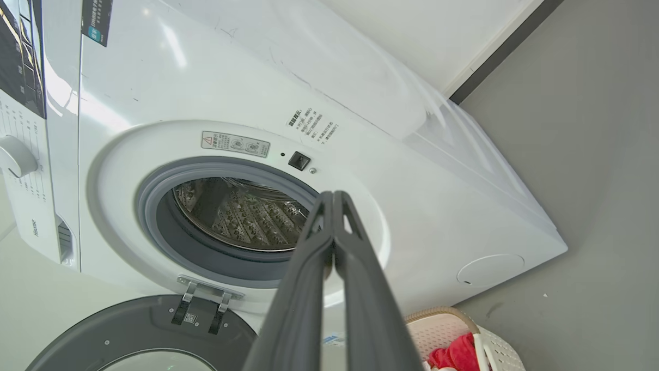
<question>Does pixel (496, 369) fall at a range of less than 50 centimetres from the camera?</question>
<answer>yes</answer>
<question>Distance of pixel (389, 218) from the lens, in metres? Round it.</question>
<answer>0.38</answer>
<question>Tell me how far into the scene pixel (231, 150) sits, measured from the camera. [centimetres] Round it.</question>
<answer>34</answer>
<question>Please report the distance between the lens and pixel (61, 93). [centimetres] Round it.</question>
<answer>27</answer>
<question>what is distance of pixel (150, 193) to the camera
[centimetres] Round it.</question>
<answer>39</answer>
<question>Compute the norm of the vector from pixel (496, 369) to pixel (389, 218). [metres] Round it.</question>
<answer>0.25</answer>
